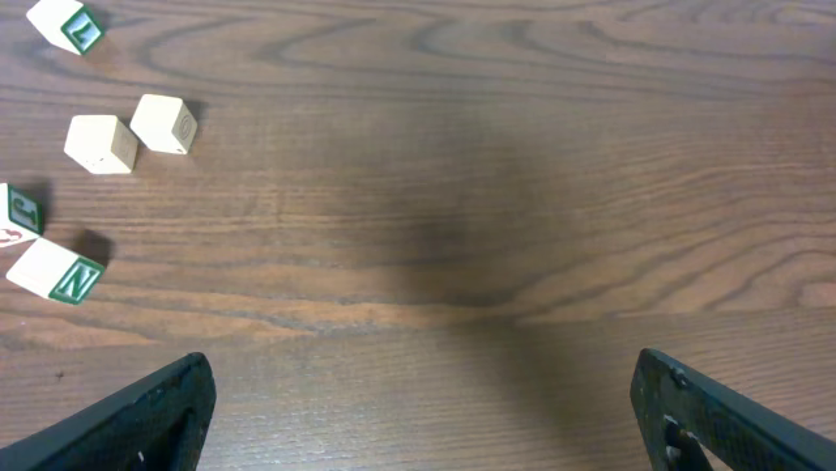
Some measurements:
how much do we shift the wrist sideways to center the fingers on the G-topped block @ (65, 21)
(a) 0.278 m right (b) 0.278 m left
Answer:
(b) 0.278 m left
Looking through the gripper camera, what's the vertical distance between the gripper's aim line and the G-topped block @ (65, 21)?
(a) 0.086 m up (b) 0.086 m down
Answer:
(a) 0.086 m up
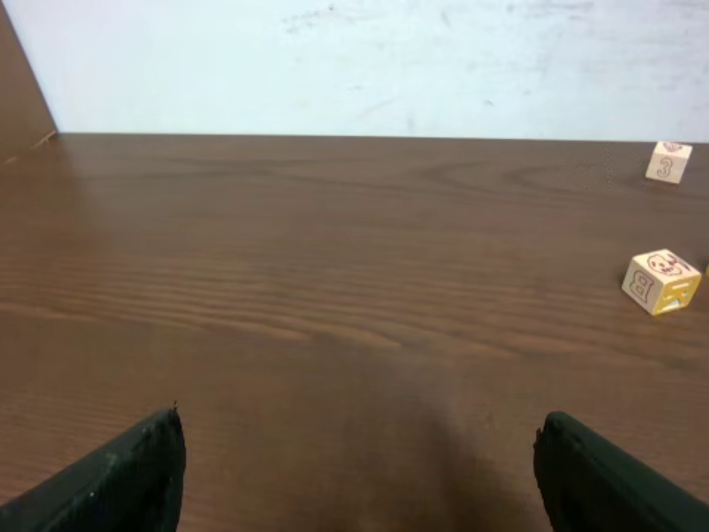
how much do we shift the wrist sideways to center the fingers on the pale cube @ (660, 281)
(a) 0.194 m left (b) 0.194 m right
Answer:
(b) 0.194 m right
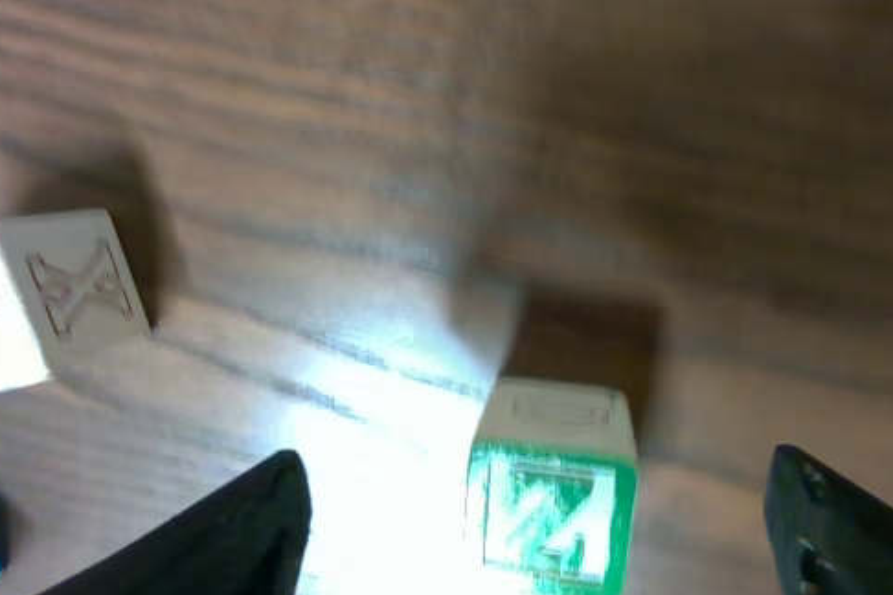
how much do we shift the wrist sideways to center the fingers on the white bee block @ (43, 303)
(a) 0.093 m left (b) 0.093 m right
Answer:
(a) 0.093 m left
